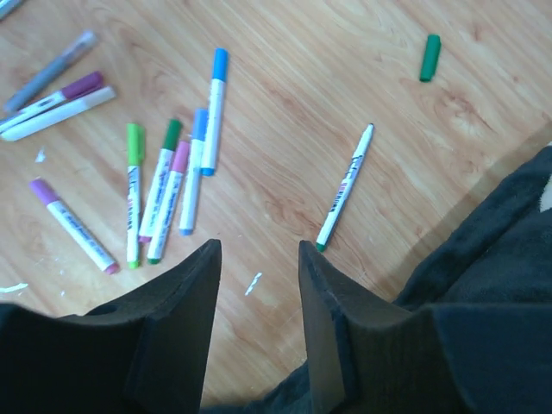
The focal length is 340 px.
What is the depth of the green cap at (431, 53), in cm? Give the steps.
True size: about 4.4 cm
Opposite edges: (425, 82), (435, 34)
Size in the image = sqrt((435 - 425)^2 + (82 - 34)^2) = 49 px
Distance = focal length * true size / size in the image = 340 * 4.4 / 49 = 30.5 cm
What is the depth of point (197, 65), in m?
0.333
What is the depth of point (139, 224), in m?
0.329
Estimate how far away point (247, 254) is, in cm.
32.7
